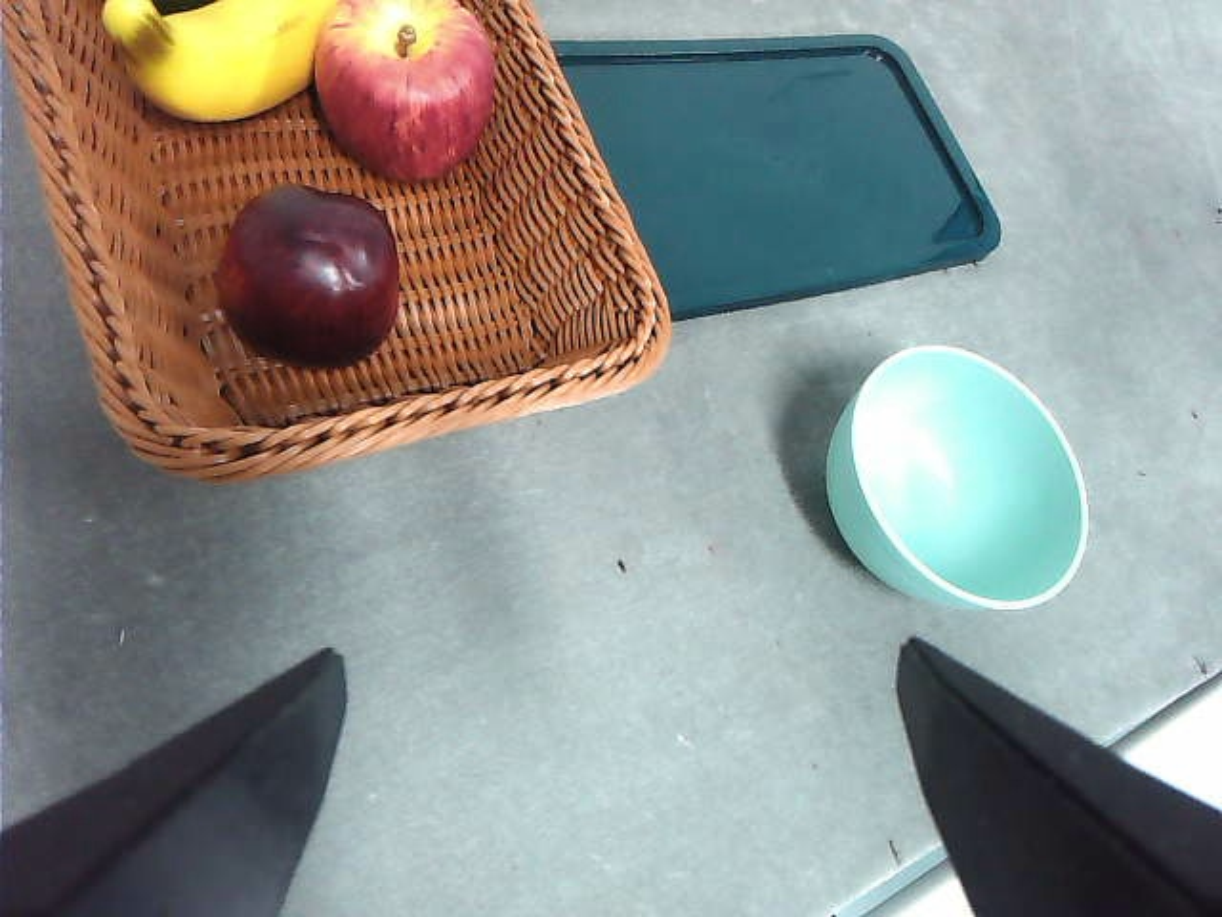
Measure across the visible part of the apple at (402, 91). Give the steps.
True size ≈ 6.8 cm
Edges: (317, 91), (493, 91)
Size in pixels = 493 - 317 = 176 px
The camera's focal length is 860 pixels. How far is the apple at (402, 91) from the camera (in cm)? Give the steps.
Depth = focal length × true size / size in pixels = 860 × 6.8 / 176 = 33.2 cm
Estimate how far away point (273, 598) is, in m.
0.310
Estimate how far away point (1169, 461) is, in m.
0.509
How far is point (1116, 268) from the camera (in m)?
0.559
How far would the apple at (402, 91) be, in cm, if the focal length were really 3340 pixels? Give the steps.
Depth = focal length × true size / size in pixels = 3340 × 6.8 / 176 = 129.0 cm
